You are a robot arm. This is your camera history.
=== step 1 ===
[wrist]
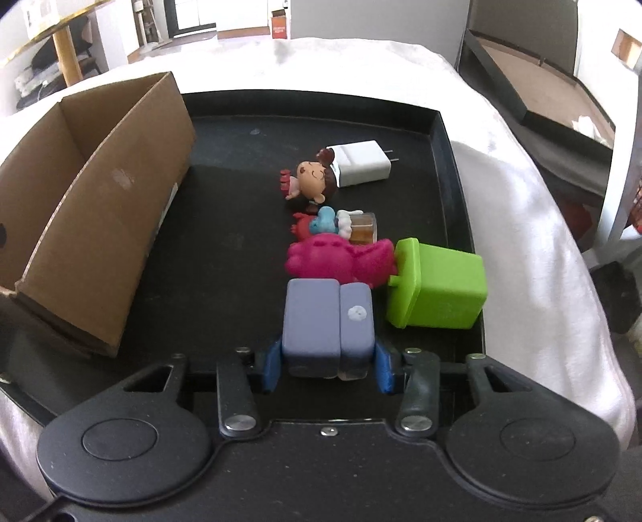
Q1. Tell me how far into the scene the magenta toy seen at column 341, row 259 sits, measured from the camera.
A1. 0.15 meters

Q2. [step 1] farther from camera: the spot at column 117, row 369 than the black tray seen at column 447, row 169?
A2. nope

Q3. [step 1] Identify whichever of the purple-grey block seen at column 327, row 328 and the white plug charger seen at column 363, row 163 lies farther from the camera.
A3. the white plug charger

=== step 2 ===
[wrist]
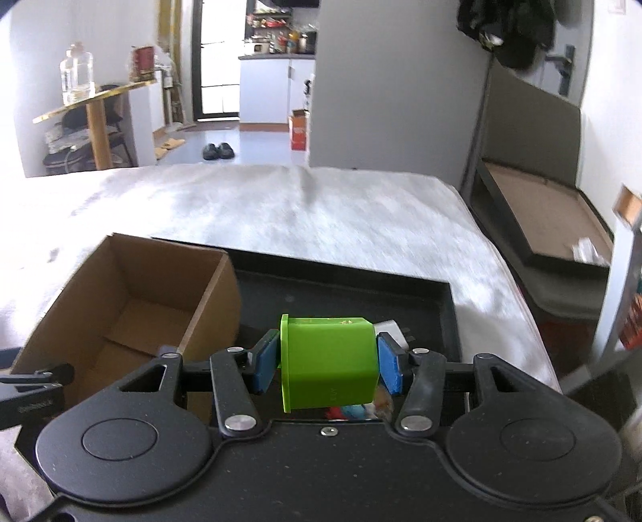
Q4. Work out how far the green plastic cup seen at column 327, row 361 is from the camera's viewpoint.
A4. 0.11 meters

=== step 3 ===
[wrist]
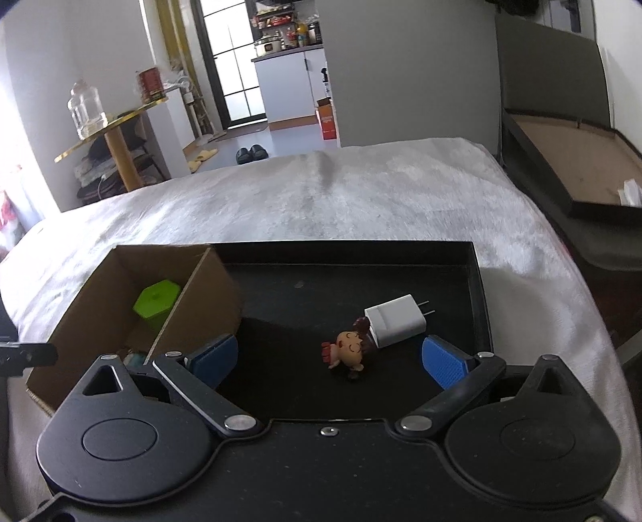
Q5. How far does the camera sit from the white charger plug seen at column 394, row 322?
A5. 0.23 meters

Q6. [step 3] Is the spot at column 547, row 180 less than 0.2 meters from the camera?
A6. nope

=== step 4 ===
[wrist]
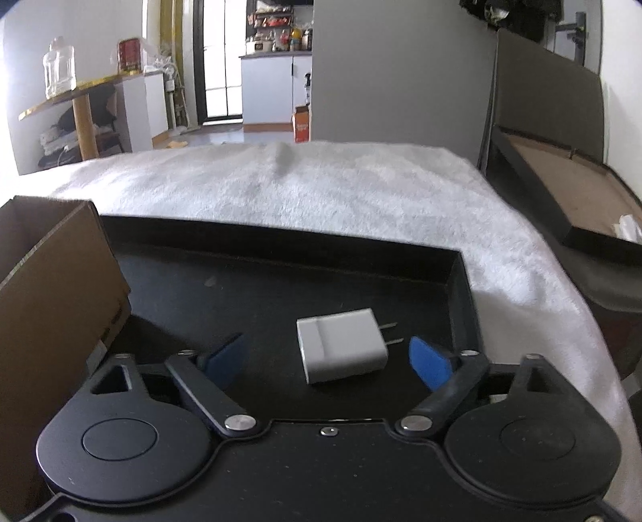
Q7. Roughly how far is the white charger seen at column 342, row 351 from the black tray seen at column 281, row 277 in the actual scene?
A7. 0.08 meters

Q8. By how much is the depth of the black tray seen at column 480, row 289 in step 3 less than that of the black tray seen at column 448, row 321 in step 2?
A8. 0.06 meters

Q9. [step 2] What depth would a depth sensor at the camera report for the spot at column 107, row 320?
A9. 0.24 meters

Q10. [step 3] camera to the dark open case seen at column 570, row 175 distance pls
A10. 0.36 meters

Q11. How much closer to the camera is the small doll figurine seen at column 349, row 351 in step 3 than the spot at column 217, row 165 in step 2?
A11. 0.43 meters

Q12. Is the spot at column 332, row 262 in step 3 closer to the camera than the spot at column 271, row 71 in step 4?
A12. yep

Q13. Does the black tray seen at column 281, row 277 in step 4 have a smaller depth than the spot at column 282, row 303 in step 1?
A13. nope

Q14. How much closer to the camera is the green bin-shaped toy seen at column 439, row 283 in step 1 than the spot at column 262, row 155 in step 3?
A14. 1.66 meters

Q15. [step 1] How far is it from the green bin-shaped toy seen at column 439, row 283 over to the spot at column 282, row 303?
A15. 0.09 meters

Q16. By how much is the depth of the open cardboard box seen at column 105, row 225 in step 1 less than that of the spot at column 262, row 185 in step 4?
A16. 0.25 meters

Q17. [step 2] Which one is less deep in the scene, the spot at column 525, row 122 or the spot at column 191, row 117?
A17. the spot at column 525, row 122

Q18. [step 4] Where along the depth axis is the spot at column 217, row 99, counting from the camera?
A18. 2.41 meters

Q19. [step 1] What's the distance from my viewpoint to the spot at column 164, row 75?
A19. 0.17 meters

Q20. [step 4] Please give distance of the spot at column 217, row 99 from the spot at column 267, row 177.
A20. 2.68 meters

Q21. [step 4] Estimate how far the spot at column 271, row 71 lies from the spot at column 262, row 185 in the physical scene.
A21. 2.12 meters

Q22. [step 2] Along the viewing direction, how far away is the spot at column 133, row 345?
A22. 0.24 meters

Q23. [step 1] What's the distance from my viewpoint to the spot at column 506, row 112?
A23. 0.37 meters

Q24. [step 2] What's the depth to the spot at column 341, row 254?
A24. 0.40 meters

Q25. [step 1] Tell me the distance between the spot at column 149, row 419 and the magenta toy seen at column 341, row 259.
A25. 0.11 meters

